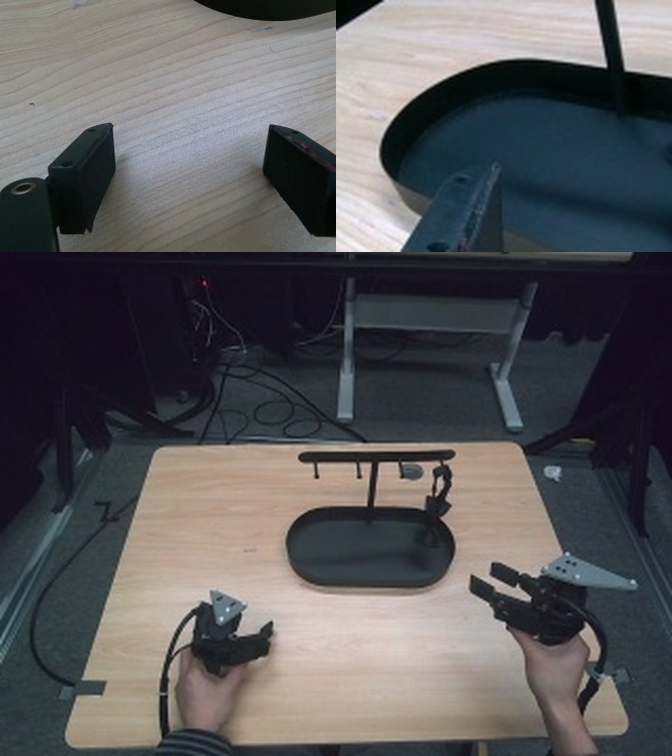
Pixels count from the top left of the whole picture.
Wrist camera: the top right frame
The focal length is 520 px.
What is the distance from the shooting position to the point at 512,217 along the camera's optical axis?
12.68 inches

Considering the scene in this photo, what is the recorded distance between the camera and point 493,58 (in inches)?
20.24

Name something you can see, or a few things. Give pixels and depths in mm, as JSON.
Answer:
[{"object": "black oval metal tray", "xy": [541, 157], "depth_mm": 362}]

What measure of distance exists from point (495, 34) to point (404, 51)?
0.103 m

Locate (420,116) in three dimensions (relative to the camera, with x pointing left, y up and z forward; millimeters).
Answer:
(64, 6, 427)

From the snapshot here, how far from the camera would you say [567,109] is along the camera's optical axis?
1.311ft

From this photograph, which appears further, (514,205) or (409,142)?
(409,142)

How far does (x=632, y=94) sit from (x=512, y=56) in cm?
16.9

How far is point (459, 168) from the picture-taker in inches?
14.91

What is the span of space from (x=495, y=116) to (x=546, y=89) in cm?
4.6

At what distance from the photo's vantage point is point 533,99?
0.424 meters

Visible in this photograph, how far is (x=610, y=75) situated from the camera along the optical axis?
0.353 meters

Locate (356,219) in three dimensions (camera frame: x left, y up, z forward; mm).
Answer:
(101, -66, 372)

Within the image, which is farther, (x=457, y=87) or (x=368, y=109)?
(x=368, y=109)

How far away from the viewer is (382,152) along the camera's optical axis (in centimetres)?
37.8

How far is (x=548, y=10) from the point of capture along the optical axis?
1.861 ft

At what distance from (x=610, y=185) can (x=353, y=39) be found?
17.07 inches

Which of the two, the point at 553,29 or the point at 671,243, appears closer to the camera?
the point at 671,243
